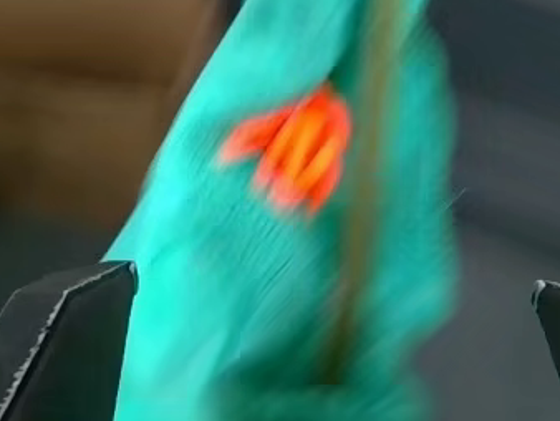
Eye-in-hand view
<question>From where this photo was taken, how far away is the orange tag at pixel (294,145)? A rough figure will do. Spell it out.</question>
<answer>thirteen centimetres</answer>
<question>Estimate how far from the lens pixel (72,353) is. A rough figure will do. Spell it out.</question>
<answer>seven centimetres</answer>
<question>Tell me the distance between the orange tag at pixel (294,145) and pixel (362,332). A rough figure will do. Spell it out.</question>
<answer>four centimetres</answer>
